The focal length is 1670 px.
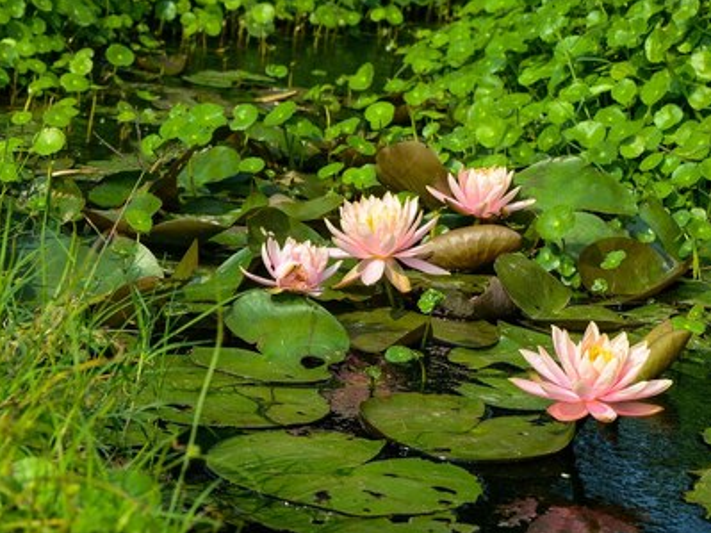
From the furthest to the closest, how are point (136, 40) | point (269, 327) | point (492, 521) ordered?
1. point (136, 40)
2. point (269, 327)
3. point (492, 521)

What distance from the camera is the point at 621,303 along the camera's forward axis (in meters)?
3.96

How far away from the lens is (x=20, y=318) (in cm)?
311

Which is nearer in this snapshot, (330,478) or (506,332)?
(330,478)

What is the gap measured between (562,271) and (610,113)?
560 mm

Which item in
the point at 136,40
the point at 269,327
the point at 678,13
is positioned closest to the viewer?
the point at 269,327

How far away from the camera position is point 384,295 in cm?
389

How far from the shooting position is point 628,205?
164 inches

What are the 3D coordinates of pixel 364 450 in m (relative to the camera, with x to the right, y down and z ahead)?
(0.02, 0.33, 3.01)

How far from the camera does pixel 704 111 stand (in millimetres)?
4403

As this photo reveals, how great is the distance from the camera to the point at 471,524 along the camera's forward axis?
278cm

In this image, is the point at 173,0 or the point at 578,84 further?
the point at 173,0

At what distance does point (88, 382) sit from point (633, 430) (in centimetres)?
121

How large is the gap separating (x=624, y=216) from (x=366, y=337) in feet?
2.96

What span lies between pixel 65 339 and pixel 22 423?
81 cm

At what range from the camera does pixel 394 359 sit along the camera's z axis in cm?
349

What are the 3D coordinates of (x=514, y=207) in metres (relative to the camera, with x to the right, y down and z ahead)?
(0.38, -0.14, 4.01)

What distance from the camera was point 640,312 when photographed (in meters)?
3.89

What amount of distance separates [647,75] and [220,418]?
6.18 feet

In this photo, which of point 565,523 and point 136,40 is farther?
point 136,40

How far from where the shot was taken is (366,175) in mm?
4421

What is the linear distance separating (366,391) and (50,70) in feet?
9.09

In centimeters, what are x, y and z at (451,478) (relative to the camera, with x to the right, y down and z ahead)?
(17, 37, 292)
